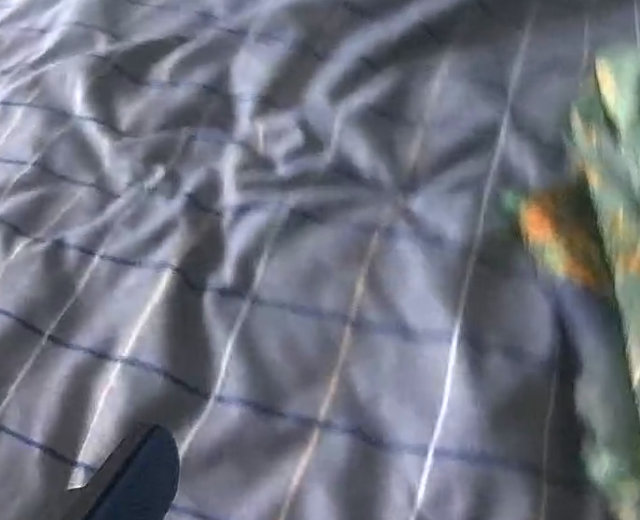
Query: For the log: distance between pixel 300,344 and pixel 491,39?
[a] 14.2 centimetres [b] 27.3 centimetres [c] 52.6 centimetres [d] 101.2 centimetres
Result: b
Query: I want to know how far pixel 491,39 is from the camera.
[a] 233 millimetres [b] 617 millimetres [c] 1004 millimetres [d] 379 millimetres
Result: d
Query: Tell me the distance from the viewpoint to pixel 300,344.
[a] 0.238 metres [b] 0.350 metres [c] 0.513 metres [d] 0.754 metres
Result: a
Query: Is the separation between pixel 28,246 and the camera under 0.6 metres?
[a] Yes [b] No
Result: a
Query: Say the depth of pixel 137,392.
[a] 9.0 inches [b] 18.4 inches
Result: a
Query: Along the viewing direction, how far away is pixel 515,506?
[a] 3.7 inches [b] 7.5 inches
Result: b
